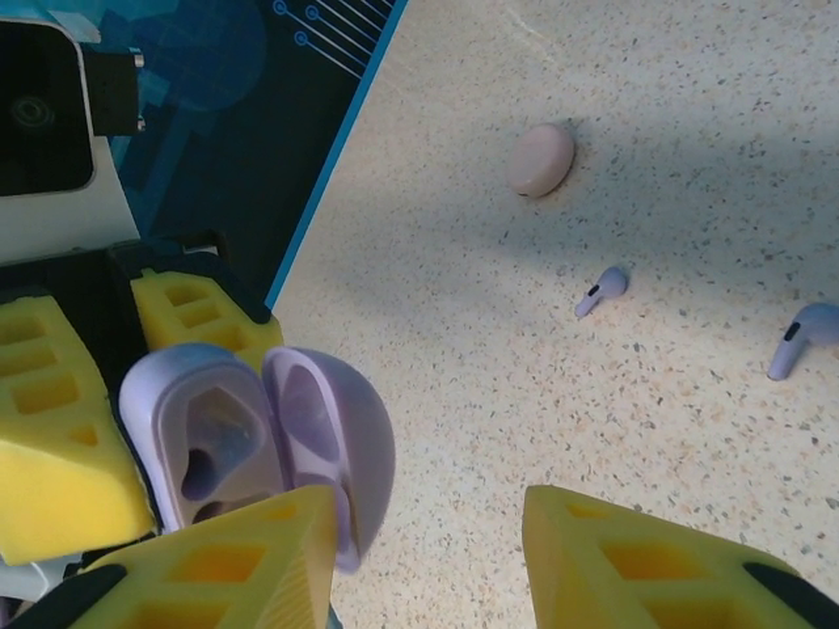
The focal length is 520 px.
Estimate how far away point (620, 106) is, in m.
0.308
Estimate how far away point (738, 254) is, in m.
0.224
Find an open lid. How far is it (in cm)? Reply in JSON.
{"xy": [328, 446], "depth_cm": 9.2}
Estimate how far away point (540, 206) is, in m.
0.337
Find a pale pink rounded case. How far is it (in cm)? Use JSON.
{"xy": [543, 160], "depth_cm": 32.0}
